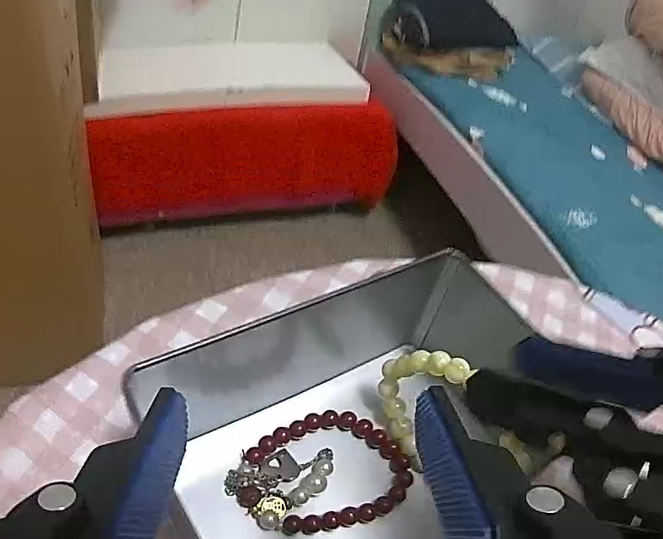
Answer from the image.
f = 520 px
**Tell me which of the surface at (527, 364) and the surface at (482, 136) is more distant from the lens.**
the surface at (482, 136)

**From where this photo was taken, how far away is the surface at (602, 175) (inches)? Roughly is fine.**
around 42 inches

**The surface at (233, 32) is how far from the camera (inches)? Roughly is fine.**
around 52 inches

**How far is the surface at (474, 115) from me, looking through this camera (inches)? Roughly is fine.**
around 45 inches

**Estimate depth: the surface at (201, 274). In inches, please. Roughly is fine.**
around 49 inches

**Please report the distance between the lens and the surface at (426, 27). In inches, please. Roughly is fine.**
around 47 inches

